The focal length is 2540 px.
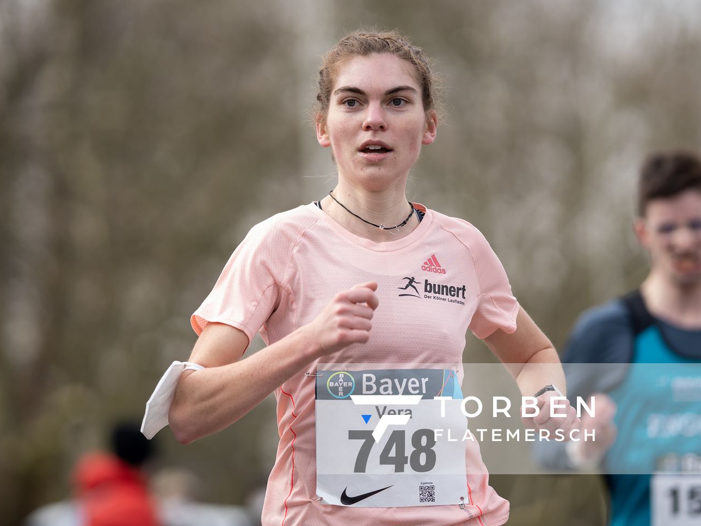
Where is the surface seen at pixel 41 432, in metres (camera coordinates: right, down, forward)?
(-3.69, 2.01, 30.26)

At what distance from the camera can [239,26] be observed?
34.7 meters

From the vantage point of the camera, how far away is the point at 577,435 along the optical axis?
7742 mm

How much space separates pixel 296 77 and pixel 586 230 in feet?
21.7

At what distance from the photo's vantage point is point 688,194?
9.32m

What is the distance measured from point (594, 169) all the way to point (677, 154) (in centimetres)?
3124

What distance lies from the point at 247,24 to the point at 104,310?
497 centimetres

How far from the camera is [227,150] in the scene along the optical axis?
35.4m

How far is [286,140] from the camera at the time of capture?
120 feet

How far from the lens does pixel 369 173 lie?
19.7 ft

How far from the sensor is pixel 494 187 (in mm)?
39978

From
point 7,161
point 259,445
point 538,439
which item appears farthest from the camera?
point 259,445

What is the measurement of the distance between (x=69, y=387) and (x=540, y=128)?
1218 cm

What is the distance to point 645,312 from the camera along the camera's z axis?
9194 millimetres

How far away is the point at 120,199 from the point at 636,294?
24.5 meters

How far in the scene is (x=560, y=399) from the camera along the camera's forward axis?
6.20 meters

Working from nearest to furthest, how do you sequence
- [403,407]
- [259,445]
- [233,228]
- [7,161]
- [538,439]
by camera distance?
[403,407]
[538,439]
[7,161]
[233,228]
[259,445]

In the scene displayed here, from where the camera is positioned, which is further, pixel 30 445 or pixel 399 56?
pixel 30 445

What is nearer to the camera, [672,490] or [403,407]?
[403,407]

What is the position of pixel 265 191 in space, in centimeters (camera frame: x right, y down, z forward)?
(-121, -103, 3646)

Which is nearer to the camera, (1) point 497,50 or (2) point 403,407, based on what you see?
(2) point 403,407

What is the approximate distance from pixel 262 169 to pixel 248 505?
14.7 meters

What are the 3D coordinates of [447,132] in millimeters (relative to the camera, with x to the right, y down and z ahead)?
(1492, -2011, 39128)
